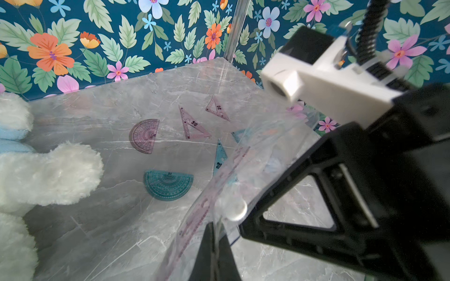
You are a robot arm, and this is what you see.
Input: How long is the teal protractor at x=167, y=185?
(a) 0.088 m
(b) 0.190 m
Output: a
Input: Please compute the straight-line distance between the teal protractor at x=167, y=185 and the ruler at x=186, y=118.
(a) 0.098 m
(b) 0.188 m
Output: b
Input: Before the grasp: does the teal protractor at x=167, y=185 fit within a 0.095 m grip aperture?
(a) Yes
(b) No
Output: a
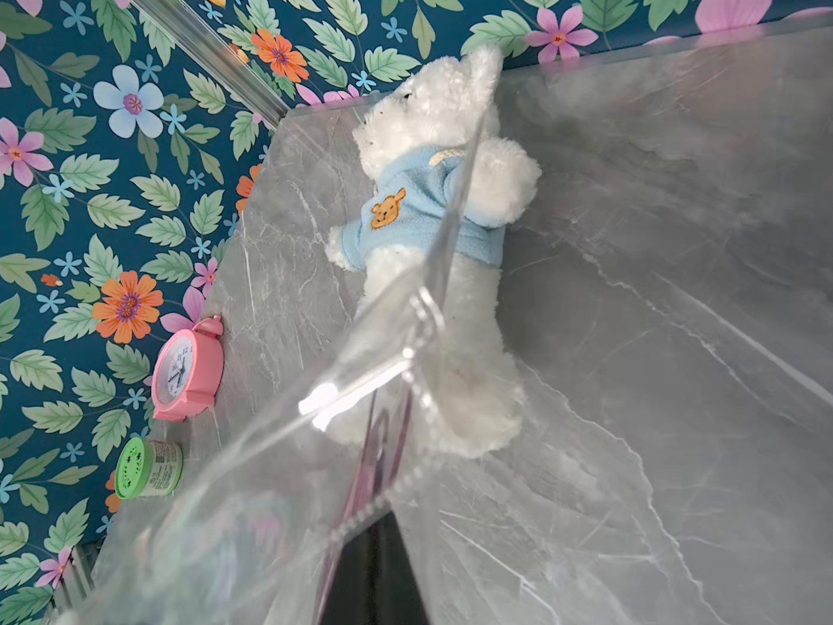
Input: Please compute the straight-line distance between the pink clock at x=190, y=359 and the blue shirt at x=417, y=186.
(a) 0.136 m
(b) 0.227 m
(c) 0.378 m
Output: c
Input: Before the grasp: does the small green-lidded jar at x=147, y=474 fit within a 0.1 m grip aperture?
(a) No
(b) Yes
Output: b
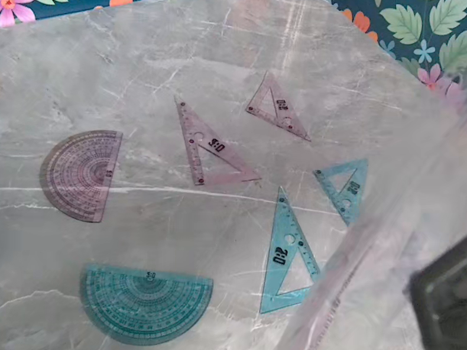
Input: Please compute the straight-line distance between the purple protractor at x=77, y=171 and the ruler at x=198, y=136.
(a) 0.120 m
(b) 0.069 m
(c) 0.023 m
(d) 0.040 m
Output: a
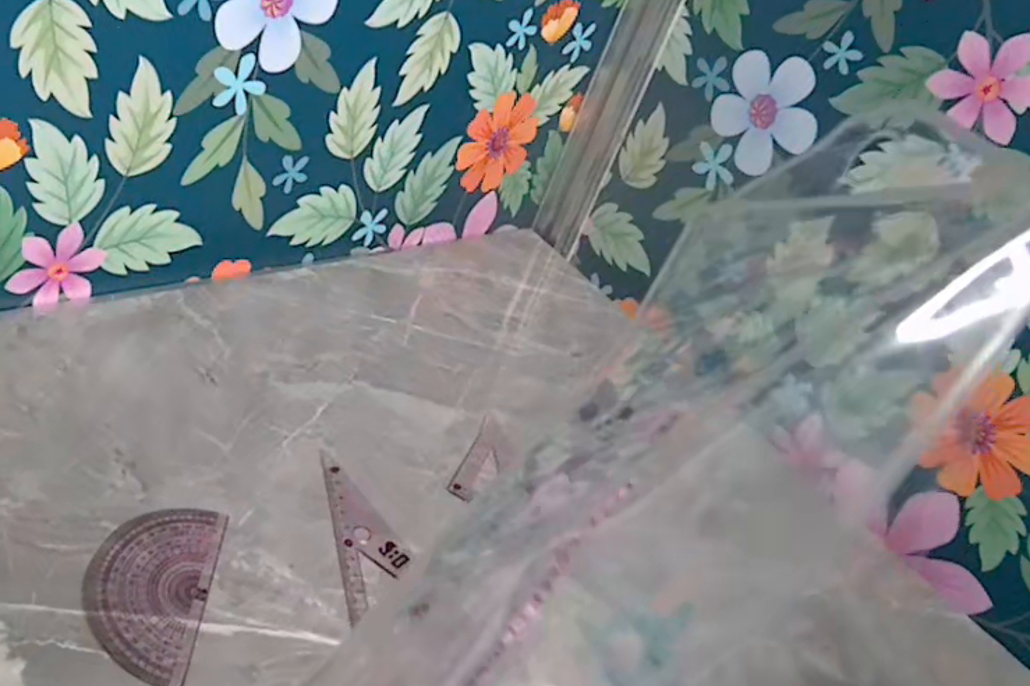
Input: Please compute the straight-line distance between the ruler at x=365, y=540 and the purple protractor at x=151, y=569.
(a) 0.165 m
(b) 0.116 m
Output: b
